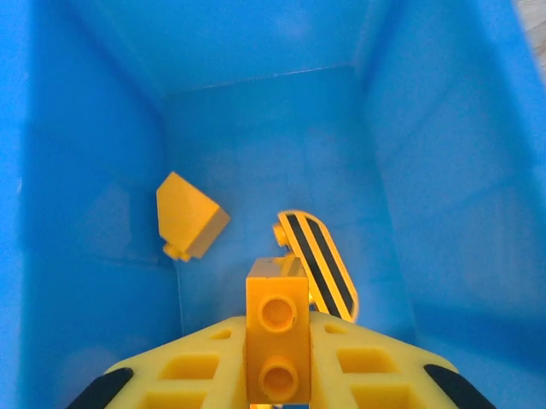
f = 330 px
Would someone who claims the sloped orange brick at (189,217) lies left of the image centre be mistaken? Return JSON.
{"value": "no"}
Assuming x increases rightward, does the sloped orange brick at (189,217) have a larger x-coordinate than the image's centre pixel? Return JSON.
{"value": "no"}
